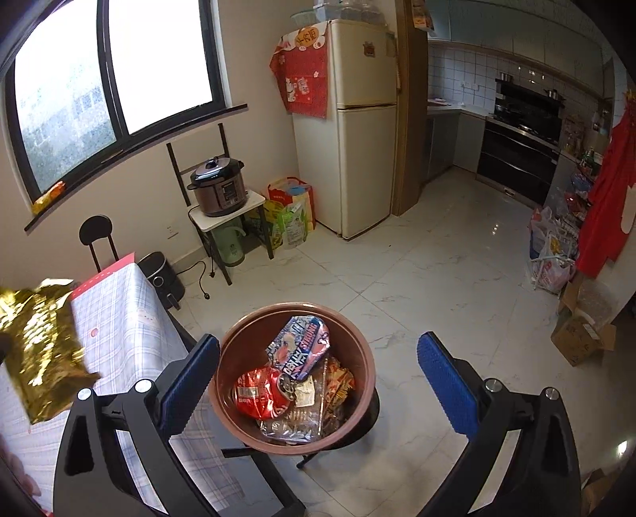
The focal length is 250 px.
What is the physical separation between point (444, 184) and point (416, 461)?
2.41 metres

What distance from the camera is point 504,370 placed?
2.842 ft

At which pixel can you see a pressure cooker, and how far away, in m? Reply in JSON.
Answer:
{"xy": [219, 187], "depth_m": 1.073}

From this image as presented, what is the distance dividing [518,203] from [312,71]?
8.022 feet

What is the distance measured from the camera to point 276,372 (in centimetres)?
36.4

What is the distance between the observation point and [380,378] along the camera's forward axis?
0.97 meters

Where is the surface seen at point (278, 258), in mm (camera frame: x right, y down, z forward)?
(-249, -40, 1571)

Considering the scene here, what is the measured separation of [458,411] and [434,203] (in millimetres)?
2198

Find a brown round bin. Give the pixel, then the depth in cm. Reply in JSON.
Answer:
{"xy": [366, 358], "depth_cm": 34.6}

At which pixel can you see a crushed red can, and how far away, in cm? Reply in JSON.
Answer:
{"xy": [258, 398], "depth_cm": 33.4}

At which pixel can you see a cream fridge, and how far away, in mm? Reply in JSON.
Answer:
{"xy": [358, 127], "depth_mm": 1156}

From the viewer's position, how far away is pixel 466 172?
2.37m

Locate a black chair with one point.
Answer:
[95,235]

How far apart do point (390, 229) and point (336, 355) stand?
4.716ft

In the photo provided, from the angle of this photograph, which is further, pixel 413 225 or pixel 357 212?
pixel 413 225

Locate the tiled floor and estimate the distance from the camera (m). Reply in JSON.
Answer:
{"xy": [493, 272], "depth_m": 1.329}

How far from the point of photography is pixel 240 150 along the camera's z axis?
4.646 feet

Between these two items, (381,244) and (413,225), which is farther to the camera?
(413,225)

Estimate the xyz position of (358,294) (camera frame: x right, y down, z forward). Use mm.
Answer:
(229, 163, 1314)

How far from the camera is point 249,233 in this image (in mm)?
1618

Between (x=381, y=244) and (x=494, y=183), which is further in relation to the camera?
(x=494, y=183)

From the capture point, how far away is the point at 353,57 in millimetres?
870

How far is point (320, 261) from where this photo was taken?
1522mm
